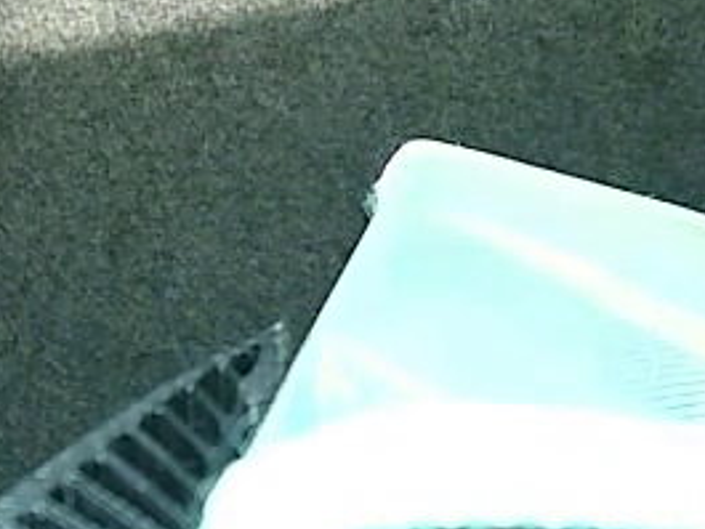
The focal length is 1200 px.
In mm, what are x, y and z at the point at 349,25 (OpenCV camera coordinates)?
(-1, -54, 269)

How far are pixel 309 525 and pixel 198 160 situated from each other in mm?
194

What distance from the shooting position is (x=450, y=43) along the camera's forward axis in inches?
10.42

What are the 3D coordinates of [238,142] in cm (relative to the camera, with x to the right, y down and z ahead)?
(-2.6, -2.8, 27.5)

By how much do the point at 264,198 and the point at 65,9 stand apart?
6.5 centimetres

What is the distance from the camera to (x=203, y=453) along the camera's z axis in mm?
114

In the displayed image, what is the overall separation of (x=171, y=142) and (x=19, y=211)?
0.041m

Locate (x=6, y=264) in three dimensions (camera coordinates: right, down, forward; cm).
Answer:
(-8.2, 0.0, 28.8)

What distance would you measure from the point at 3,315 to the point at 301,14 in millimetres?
100

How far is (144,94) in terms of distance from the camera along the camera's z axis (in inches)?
10.94

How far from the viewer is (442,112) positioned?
268 millimetres

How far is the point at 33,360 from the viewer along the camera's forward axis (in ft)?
0.945

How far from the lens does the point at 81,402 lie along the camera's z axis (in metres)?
0.287

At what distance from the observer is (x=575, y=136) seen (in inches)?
10.31

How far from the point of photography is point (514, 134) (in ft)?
0.869

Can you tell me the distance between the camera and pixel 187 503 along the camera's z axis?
107 mm
